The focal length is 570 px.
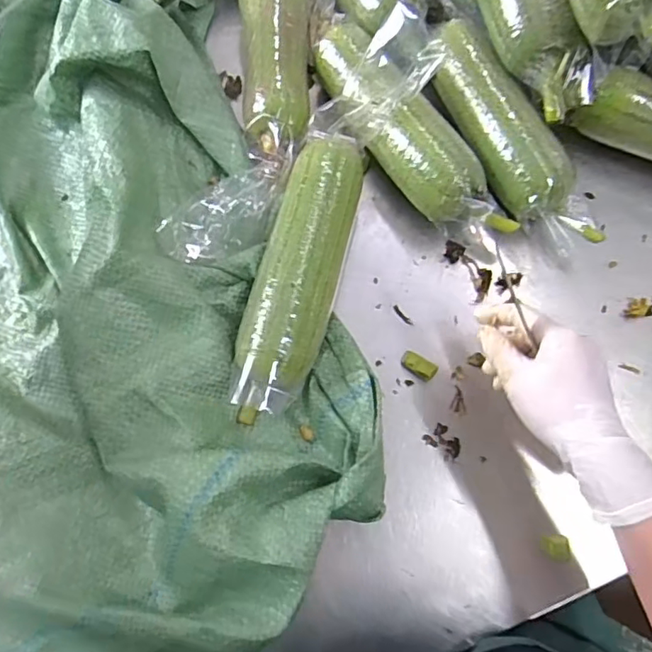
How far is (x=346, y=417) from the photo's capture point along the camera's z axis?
44.7 centimetres

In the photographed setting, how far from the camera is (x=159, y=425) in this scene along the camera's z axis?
16.58 inches

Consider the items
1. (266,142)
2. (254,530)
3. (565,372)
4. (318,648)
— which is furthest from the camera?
(266,142)

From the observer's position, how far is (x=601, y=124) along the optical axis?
0.48 m

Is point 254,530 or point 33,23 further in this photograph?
point 33,23

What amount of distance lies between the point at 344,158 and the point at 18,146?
301 millimetres

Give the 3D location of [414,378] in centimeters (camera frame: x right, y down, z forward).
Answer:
(7.6, 4.5, 48.1)

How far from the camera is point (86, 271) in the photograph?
0.41 metres

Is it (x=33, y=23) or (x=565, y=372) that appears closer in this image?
(x=565, y=372)

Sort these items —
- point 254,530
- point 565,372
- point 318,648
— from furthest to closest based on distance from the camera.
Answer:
point 318,648 → point 254,530 → point 565,372

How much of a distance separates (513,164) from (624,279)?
0.474 ft

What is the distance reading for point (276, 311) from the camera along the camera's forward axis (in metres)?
0.43

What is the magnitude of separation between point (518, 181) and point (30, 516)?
455 mm

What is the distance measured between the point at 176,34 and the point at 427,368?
1.166 feet

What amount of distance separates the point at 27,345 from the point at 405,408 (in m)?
0.33

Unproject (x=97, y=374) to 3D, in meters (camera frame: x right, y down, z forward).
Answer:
(-0.169, 0.036, 0.420)

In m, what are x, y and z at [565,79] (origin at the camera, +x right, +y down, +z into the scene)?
(0.191, -0.197, 0.452)

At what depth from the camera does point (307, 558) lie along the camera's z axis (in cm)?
39.3

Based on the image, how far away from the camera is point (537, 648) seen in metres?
0.41

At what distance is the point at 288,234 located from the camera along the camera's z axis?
0.45m

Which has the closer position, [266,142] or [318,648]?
[318,648]

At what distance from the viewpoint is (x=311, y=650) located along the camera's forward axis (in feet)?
1.48

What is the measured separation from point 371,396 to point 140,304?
18.9 centimetres
